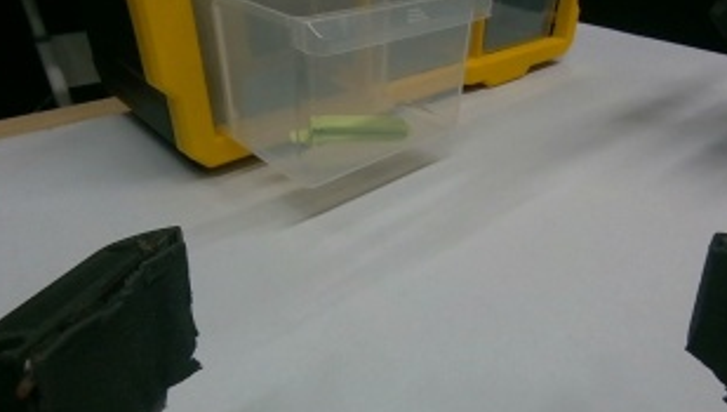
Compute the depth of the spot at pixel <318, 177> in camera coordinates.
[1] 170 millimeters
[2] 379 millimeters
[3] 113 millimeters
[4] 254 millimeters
[4] 254 millimeters
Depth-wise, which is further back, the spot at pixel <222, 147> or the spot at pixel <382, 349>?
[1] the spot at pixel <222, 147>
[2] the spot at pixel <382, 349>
[1] the spot at pixel <222, 147>
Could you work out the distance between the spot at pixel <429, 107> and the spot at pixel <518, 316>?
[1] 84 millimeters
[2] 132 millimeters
[2] 132 millimeters
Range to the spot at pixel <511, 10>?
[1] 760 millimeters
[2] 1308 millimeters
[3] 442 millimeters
[3] 442 millimeters
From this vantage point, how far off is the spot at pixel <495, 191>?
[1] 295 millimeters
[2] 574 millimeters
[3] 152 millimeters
[1] 295 millimeters
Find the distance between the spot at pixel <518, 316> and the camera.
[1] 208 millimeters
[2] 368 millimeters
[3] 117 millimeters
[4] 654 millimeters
[1] 208 millimeters
